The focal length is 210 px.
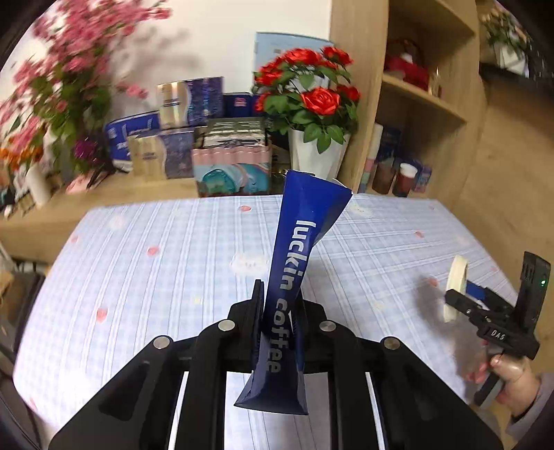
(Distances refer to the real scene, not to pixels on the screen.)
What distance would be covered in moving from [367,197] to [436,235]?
0.769 ft

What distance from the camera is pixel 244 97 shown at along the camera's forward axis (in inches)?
23.92

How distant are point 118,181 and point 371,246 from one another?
0.859 metres

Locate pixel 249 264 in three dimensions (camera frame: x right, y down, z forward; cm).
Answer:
(-4.5, 5.8, 35.9)

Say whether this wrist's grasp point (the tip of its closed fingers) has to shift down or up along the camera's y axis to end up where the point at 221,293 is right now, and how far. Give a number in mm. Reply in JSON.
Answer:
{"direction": "down", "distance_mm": 62}

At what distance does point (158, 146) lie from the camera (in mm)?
570

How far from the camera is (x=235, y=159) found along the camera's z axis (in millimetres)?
487

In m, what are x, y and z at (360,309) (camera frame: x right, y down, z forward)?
(0.132, 0.124, 0.297)

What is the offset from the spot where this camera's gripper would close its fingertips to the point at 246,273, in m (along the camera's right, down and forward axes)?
(-0.048, 0.037, 0.213)

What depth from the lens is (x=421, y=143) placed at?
0.691 metres

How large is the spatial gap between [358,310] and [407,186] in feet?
1.788

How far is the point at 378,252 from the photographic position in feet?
1.315

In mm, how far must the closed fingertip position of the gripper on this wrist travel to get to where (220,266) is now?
240

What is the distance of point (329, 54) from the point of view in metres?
0.366

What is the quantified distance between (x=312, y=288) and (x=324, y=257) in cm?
7.8

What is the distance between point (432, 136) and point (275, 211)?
2.370 feet

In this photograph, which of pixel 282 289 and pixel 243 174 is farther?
pixel 243 174

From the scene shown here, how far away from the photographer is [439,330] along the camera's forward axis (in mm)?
255

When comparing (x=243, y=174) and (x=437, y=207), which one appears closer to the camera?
(x=243, y=174)

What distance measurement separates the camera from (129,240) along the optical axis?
0.376 m

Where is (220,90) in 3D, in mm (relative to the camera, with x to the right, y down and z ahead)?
(-167, -425, 535)

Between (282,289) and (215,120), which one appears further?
(215,120)

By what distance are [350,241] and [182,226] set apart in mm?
354

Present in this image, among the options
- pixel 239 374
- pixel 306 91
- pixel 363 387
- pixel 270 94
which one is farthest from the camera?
pixel 270 94

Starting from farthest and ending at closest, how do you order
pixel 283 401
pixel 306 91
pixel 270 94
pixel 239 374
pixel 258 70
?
pixel 258 70 → pixel 270 94 → pixel 306 91 → pixel 239 374 → pixel 283 401

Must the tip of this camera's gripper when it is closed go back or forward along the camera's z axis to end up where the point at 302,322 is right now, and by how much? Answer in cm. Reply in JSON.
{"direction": "back", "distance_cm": 5.1}

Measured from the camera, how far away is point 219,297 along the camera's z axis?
30.2cm
